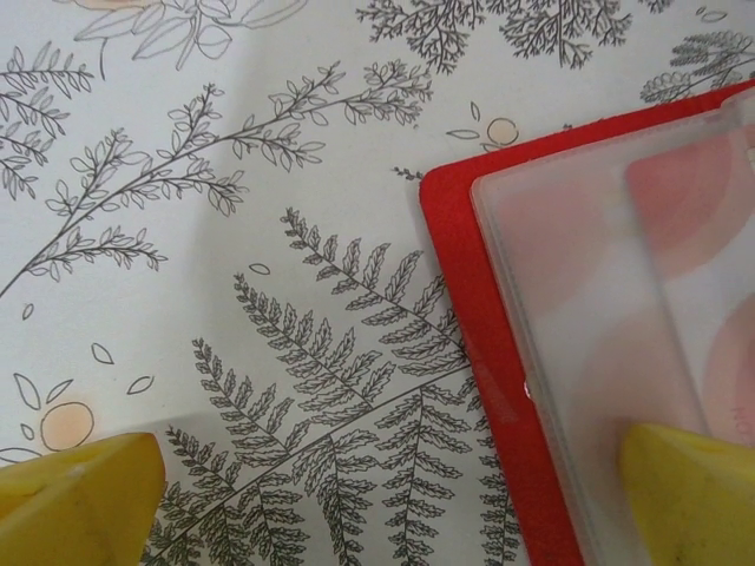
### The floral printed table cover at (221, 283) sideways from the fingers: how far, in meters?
left 0.040 meters

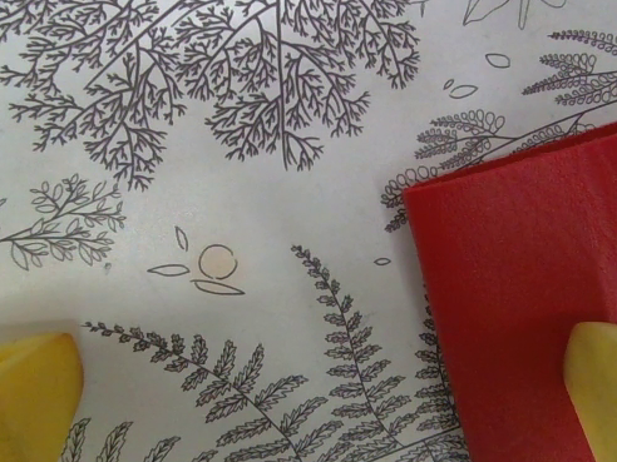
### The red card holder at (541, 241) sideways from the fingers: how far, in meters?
right 0.042 meters

